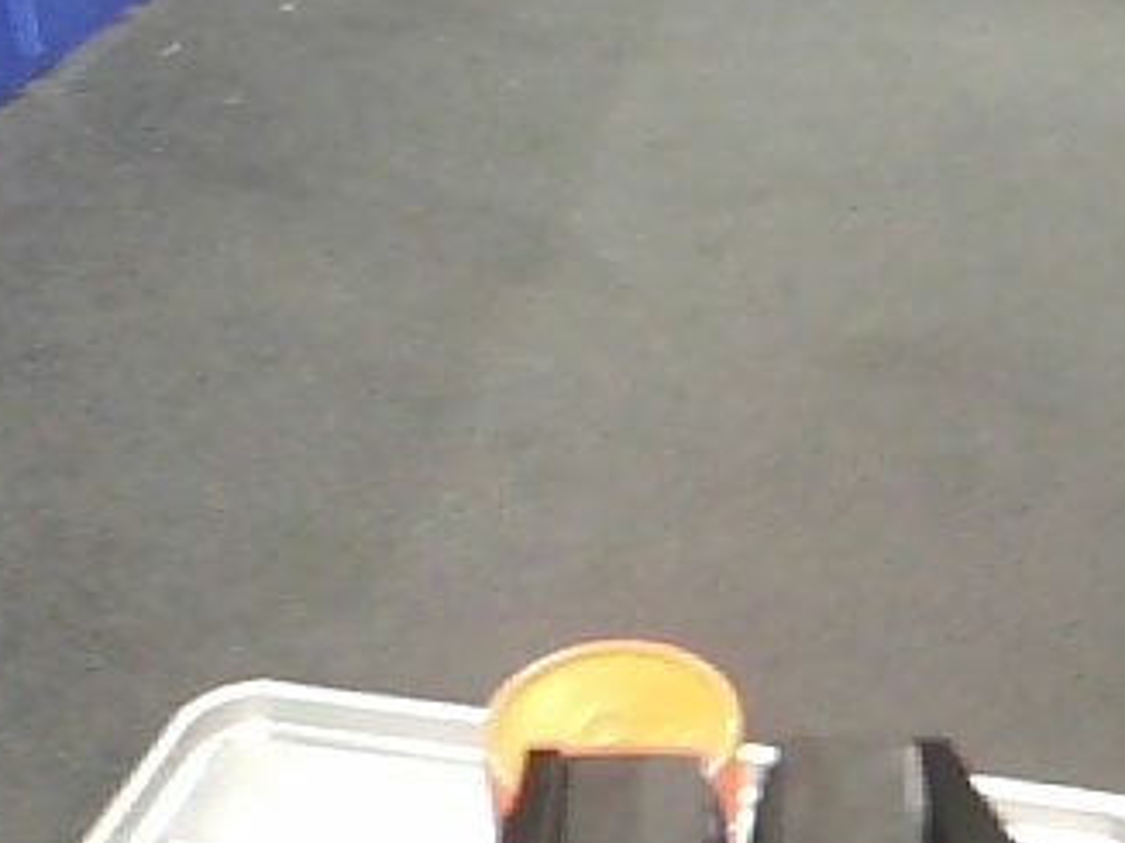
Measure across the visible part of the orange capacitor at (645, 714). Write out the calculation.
True span ~ 4.6 cm
Endpoints: (483, 735), (742, 703)
Span in pixels = sqrt((742 - 483)**2 + (735 - 703)**2) = 261 px
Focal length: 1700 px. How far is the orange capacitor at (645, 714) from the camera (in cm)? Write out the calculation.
Distance = focal length * true span / span in pixels = 1700 * 4.6 / 261 = 30.0 cm
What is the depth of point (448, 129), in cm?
73.0
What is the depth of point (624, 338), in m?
0.579
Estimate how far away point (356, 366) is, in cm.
56.6
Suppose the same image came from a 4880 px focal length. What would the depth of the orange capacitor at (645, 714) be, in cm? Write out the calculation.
Distance = focal length * true span / span in pixels = 4880 * 4.6 / 261 = 86.0 cm
